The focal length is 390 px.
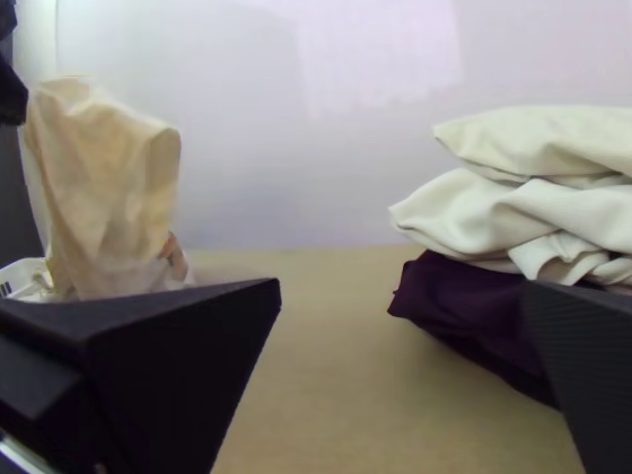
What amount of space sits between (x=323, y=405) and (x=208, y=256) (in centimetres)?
48.6

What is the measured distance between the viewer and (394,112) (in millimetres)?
632

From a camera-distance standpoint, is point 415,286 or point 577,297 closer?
point 577,297

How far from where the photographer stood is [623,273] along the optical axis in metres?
0.15

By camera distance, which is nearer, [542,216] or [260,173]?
[542,216]

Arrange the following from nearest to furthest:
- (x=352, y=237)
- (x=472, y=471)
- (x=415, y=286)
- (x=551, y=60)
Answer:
1. (x=472, y=471)
2. (x=415, y=286)
3. (x=551, y=60)
4. (x=352, y=237)

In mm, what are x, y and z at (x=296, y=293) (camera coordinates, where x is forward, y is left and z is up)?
(489, 26, -72)

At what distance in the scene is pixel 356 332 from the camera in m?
0.37

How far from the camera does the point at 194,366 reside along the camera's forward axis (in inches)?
2.94

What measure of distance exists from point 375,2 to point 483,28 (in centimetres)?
19.5

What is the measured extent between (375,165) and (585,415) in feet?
2.11

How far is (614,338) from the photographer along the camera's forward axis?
53 millimetres

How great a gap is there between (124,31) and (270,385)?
3.198ft

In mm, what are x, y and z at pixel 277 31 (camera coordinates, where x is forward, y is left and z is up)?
(672, 91, 388)

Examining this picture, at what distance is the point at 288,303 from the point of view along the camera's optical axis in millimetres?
466

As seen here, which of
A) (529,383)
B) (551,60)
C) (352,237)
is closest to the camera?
(529,383)

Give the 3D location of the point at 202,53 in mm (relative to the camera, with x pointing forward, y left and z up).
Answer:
(759, 267, 385)

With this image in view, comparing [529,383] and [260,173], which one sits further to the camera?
[260,173]

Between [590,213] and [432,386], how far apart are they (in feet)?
0.57

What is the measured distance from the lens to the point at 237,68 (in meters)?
0.73

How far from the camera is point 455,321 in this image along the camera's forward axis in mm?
244

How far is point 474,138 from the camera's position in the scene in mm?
277
